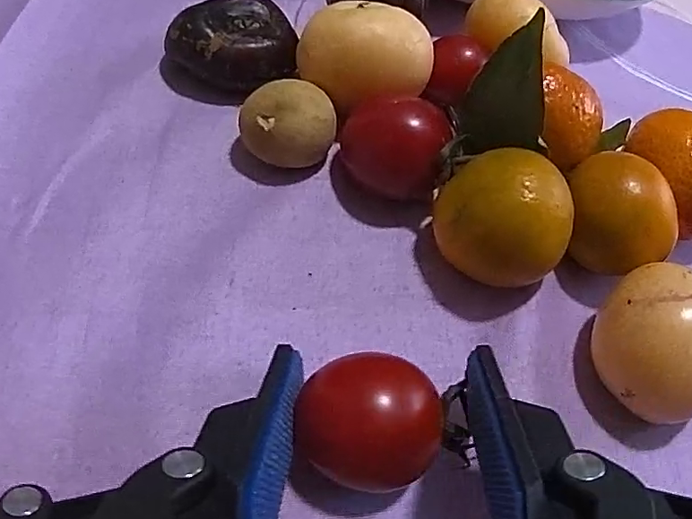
the depth move for the small tan round fruit at (285, 122) to reach the red cherry tomato at (365, 413), relative to the camera, is closer
Sliding the small tan round fruit at (285, 122) over to the red cherry tomato at (365, 413) would move it in the image in this vertical direction: down.
